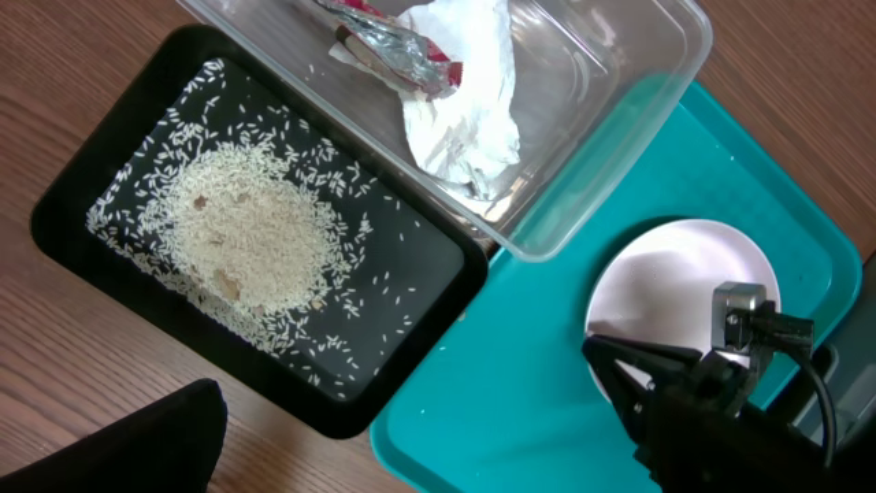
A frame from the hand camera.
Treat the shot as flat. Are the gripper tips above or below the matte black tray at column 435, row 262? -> below
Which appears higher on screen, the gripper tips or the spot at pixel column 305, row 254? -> the spot at pixel column 305, row 254
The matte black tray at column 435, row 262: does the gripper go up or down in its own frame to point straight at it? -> down
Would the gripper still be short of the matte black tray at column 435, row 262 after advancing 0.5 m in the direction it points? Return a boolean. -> false
